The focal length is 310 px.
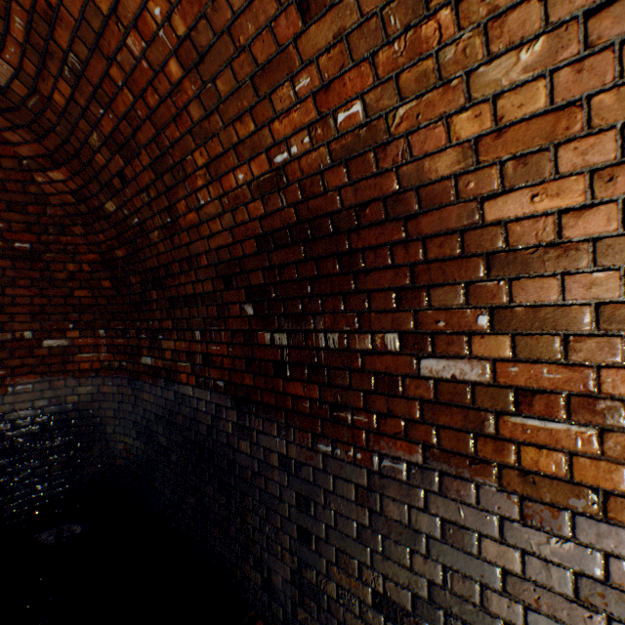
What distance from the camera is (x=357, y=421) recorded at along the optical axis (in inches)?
58.9

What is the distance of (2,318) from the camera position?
10.4 feet

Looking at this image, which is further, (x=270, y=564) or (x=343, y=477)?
(x=270, y=564)

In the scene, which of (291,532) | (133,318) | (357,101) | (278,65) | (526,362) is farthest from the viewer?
(133,318)

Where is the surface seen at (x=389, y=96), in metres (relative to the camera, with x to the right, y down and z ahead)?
(0.27, -0.76, 1.10)

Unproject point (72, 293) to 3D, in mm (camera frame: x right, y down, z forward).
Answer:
(-2658, -211, 3465)

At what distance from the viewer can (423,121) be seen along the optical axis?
1.07 m

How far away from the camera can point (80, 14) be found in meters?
1.54

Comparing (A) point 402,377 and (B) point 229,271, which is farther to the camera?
(B) point 229,271

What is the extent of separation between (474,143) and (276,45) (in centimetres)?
86

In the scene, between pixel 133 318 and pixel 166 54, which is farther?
pixel 133 318

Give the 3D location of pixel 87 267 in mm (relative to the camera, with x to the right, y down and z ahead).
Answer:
(-2442, -493, 3391)

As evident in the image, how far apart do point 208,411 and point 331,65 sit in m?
2.28

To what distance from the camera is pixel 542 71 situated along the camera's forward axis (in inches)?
33.6

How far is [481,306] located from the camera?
110 centimetres

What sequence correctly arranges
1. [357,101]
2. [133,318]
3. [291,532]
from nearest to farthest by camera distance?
1. [357,101]
2. [291,532]
3. [133,318]

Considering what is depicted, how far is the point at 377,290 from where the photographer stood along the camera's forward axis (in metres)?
1.37

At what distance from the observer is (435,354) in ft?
4.04

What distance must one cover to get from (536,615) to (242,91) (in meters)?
2.31

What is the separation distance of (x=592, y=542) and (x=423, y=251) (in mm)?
1053

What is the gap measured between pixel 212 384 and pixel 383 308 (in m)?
1.58

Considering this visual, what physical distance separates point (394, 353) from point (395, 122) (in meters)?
0.89

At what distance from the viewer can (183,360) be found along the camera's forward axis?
2670 mm
